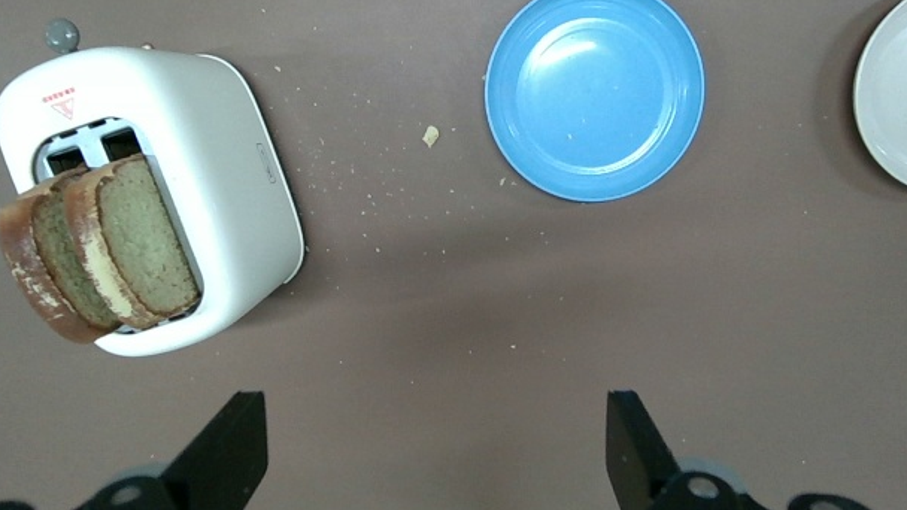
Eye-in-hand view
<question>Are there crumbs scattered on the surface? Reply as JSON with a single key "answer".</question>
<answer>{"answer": "yes"}</answer>
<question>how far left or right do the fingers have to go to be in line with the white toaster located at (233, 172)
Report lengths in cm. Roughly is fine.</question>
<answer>Left by 18 cm</answer>
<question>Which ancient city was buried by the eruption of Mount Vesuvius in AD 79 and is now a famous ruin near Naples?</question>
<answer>Pompeii</answer>
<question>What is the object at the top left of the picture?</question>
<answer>A white toaster</answer>
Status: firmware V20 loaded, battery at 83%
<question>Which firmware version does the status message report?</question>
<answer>V20</answer>
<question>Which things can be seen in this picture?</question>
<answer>A toaster holding bread slices, two plates, some crumbs and a pair of black gripper fingers are in view.</answer>
